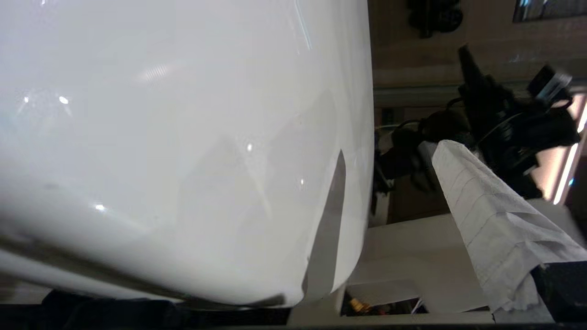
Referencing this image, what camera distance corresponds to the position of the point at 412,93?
141.3 cm

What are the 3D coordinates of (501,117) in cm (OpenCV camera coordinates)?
(30.3, -8.0, 42.9)

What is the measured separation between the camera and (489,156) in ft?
1.499

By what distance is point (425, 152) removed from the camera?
1.592 ft

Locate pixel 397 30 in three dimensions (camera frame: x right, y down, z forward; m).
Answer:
(0.487, -0.674, 1.395)

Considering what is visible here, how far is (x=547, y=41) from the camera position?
121.2cm

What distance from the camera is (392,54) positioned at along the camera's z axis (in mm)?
1441

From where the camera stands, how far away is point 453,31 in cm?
131.5

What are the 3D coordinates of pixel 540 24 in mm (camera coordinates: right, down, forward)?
(1014, -607, 1201)

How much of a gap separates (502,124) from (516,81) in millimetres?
1135

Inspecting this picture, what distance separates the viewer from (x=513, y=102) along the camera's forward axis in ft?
1.382

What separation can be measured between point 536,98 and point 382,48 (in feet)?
3.798

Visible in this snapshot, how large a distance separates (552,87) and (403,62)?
113.6 centimetres

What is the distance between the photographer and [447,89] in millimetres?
1361

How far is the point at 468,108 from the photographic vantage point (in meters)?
0.449
